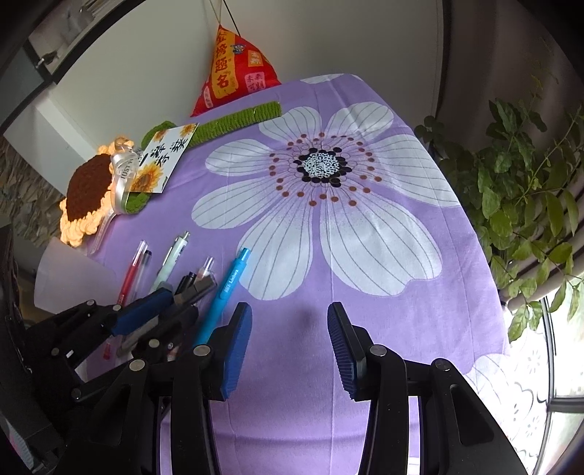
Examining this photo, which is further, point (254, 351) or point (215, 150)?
point (215, 150)

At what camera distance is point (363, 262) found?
0.151 meters

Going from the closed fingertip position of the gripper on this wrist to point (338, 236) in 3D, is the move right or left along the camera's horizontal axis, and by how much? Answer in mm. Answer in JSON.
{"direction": "right", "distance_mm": 34}

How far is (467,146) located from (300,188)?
2.280 feet

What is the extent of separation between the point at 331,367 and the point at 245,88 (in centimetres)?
41.7

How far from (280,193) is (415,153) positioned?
136 mm

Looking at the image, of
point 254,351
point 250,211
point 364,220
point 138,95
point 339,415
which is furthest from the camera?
point 138,95

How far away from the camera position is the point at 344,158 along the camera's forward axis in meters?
0.195

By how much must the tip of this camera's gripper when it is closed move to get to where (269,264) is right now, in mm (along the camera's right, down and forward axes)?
(-16, -25, 38)

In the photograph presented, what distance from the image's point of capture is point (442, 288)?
12.7 centimetres

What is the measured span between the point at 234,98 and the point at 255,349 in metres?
0.402

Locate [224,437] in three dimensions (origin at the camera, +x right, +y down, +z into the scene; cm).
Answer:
(-4.8, 13.6, 11.5)

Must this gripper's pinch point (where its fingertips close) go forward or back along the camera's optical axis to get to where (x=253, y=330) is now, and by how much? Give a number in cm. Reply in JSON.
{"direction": "forward", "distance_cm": 1.9}

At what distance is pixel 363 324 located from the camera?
0.435 ft

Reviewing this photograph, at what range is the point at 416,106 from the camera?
0.524 meters

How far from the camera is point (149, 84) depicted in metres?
0.361

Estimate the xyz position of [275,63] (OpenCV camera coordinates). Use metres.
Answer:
(-0.036, -0.442, 0.401)

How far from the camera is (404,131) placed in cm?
19.1

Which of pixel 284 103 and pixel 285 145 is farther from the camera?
pixel 284 103

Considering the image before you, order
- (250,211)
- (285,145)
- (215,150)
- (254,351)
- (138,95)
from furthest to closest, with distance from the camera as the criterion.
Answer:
(138,95) → (215,150) → (285,145) → (250,211) → (254,351)

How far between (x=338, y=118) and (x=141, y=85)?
0.518 meters

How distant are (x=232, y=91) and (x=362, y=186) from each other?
0.322m

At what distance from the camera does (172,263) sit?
0.187 m

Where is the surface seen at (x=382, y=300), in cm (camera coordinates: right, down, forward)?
(6.0, 3.3, 13.6)

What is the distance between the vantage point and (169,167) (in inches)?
8.85

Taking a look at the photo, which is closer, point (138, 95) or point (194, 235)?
point (194, 235)

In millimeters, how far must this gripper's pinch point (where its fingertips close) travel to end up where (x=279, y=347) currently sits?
31
